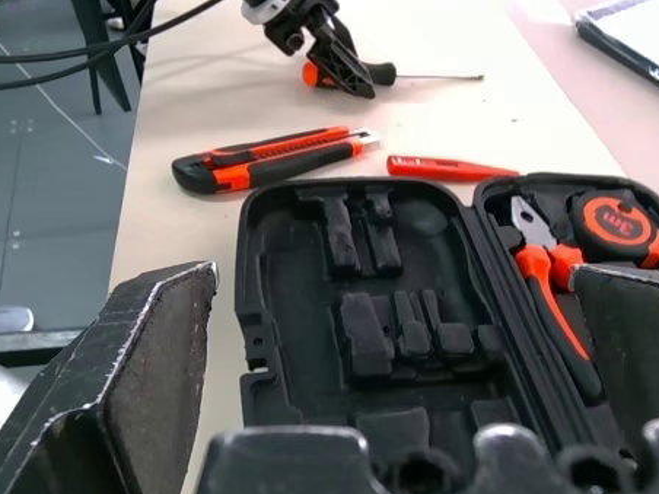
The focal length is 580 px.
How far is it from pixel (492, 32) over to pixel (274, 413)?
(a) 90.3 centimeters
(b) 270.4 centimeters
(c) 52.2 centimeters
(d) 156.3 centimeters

c

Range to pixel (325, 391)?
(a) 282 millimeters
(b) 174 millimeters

a

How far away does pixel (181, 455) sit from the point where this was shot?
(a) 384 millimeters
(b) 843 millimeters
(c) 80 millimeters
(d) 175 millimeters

c

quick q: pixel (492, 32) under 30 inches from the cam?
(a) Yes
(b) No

a

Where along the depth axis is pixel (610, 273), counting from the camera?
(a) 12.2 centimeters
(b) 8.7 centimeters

b

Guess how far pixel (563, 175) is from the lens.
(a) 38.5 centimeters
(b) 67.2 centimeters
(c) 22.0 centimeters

a

